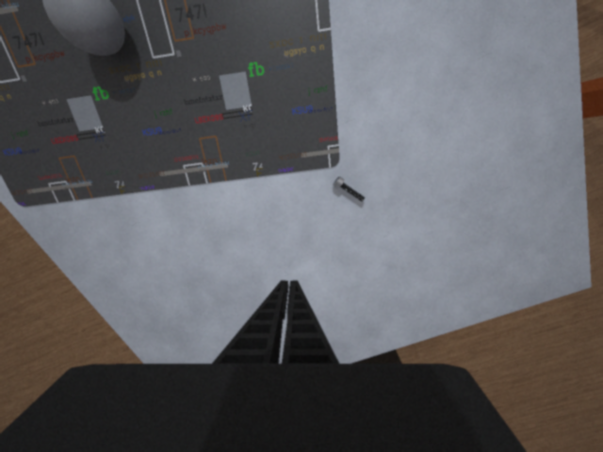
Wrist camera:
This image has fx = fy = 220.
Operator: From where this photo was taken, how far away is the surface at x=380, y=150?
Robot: 275 millimetres
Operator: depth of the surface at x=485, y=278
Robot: 330 millimetres
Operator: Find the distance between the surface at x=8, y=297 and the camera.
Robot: 1451 millimetres
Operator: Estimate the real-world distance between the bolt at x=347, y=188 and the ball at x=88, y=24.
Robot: 298 millimetres
